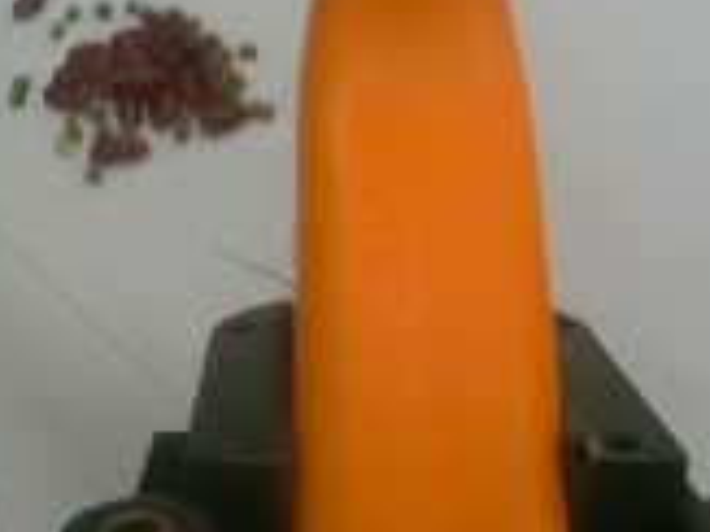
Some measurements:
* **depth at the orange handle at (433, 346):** 83 millimeters.
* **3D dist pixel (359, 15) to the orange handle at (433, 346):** 35 millimeters.
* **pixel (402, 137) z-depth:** 91 millimeters.
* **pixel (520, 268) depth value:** 87 millimeters.
